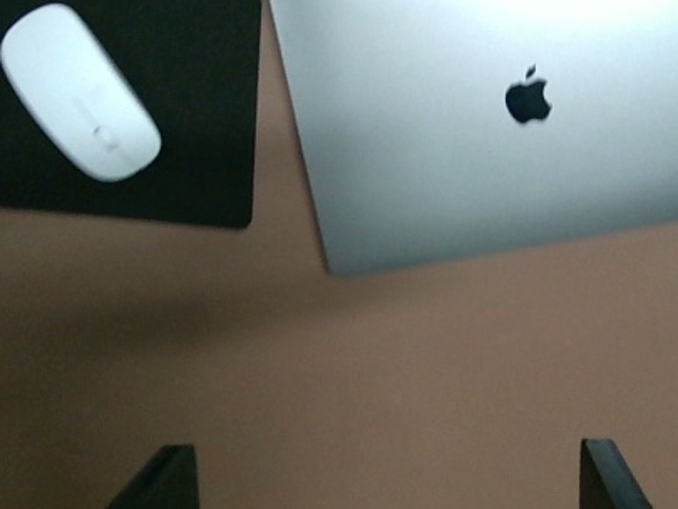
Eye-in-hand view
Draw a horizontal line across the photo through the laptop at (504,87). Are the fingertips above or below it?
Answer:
below
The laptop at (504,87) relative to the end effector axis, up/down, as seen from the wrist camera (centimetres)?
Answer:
up 12.0 cm
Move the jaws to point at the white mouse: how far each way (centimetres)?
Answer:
left 21.6 cm / up 12.5 cm
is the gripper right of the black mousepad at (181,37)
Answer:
yes
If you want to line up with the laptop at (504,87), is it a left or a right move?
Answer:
right
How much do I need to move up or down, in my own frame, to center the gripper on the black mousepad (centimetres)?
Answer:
up 15.1 cm
